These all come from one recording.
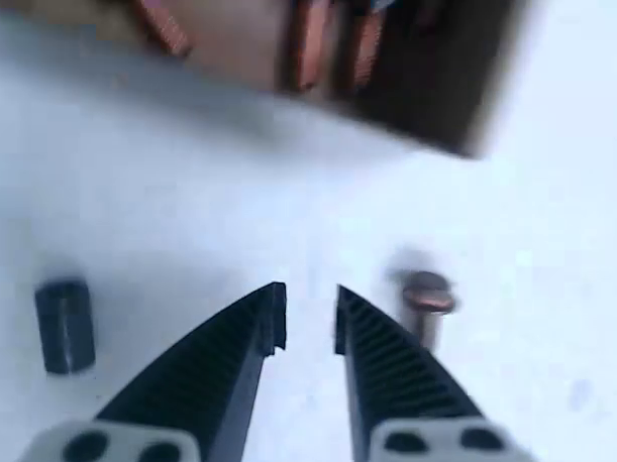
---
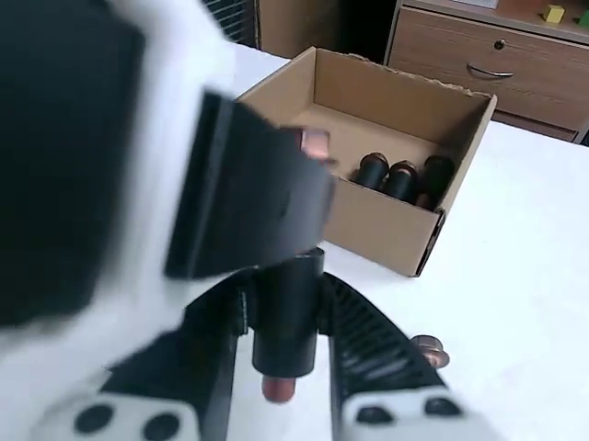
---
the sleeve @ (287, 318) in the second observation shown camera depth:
11.4cm.
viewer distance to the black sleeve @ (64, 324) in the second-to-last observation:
16.6cm.
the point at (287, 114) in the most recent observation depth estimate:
35.0cm.
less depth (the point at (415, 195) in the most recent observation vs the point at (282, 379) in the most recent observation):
The point at (282, 379) in the most recent observation.
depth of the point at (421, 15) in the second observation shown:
100.1cm.
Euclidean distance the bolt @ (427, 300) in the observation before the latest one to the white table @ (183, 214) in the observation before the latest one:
9.4cm.
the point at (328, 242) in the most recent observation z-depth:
26.2cm.
